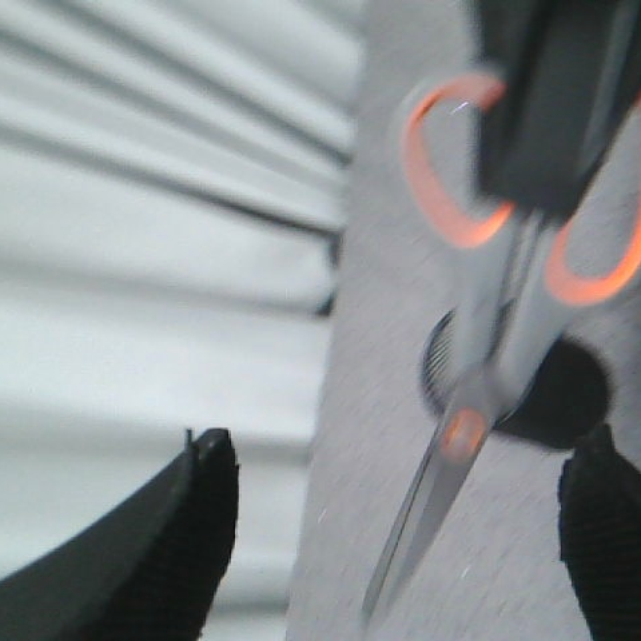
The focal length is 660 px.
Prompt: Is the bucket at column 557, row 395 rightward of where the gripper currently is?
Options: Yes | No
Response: Yes

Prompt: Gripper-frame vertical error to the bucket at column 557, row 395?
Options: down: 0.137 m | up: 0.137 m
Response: down: 0.137 m

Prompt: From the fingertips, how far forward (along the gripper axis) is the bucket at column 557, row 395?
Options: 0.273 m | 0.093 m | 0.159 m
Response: 0.273 m

